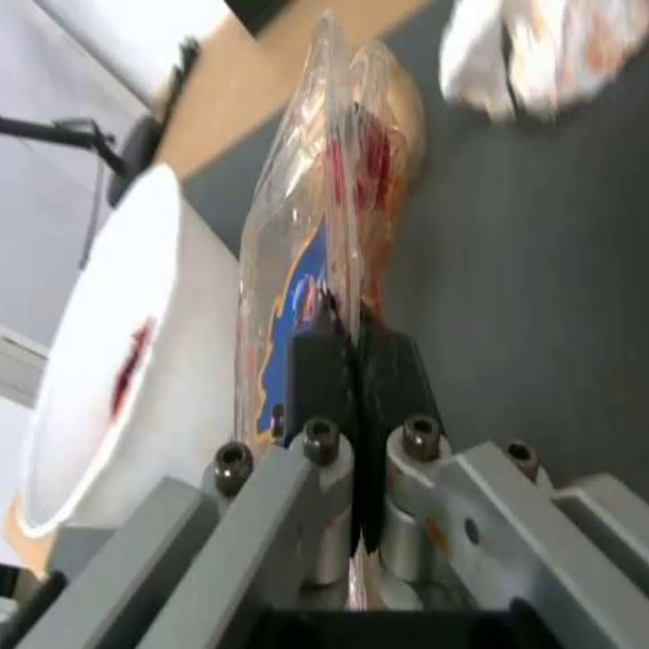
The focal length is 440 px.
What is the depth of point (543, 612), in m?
0.063
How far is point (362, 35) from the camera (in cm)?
38.9
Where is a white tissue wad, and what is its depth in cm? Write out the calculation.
Pixel: (573, 46)
Opposite edges: (440, 59), (626, 59)
Span in the image = 626 - 440 = 186 px
True span ≈ 8.5 cm
Depth = focal length * true span / span in the image = 440 * 8.5 / 186 = 20.1 cm
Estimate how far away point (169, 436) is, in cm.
27.4
